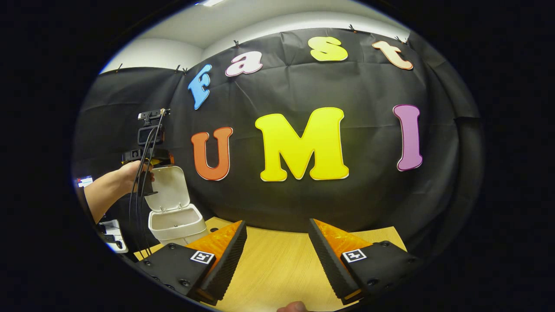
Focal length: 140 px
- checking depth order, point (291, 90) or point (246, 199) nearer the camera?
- Point (291, 90)
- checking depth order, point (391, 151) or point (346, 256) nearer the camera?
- Point (346, 256)
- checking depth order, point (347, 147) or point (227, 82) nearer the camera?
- Point (347, 147)
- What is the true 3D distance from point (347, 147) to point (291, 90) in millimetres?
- 344 mm
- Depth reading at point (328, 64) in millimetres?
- 457 mm
